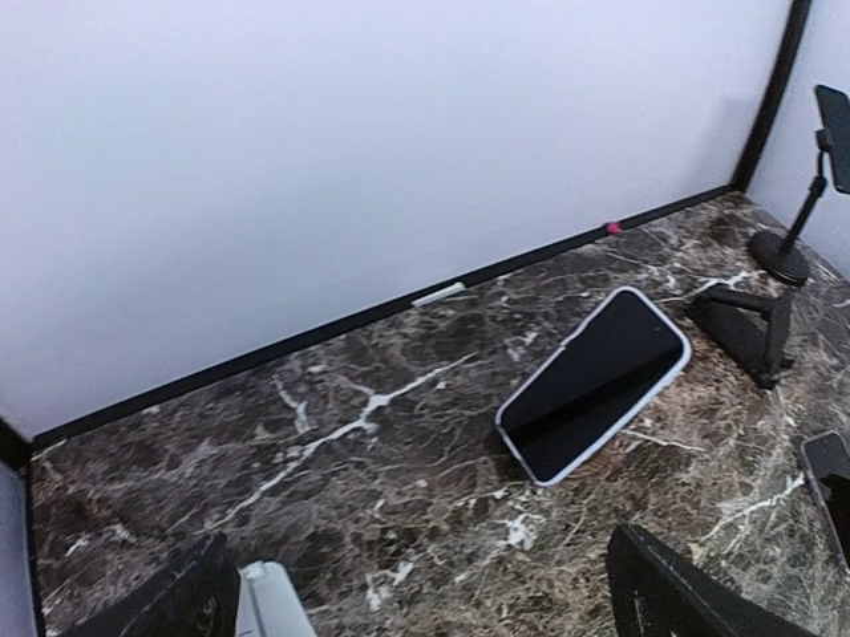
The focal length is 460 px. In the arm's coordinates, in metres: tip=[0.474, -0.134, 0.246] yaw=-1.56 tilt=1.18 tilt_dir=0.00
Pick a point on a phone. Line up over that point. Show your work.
Phone: pixel (627, 351)
Where the gripper would land: (418, 635)
Offset right in the image ~ 0.147 m
Offset up in the image ~ 0.162 m
Image right, in the arm's axes = (cos(yaw), sin(yaw)) = (cos(-1.56), sin(-1.56)) = (0.011, -1.000)
Image up, in the arm's axes = (-sin(yaw), cos(yaw)) = (1.000, 0.011)
Move = offset right * image right + offset up * image up = 0.147 * (0.011, -1.000) + 0.162 * (1.000, 0.011) = (0.164, -0.145) m
New position = tip + move = (0.474, -0.134) + (0.164, -0.145) = (0.638, -0.279) m
Length of the move = sqrt(0.164**2 + (-0.145)**2) = 0.219 m
Lined up already (within 0.02 m)? 0.219 >= 0.02, so no
